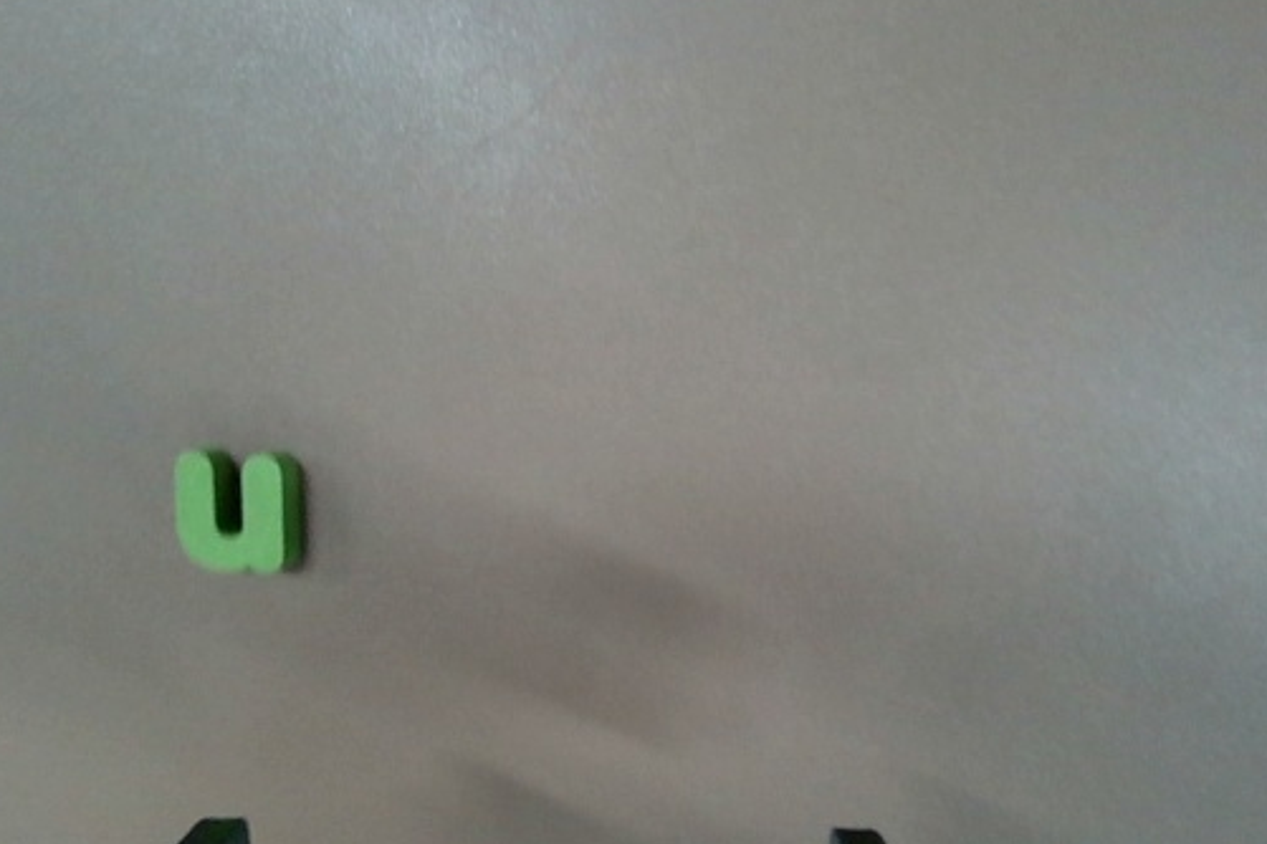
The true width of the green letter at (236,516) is 2.5 cm.
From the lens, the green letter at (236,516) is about 20.1 cm away.
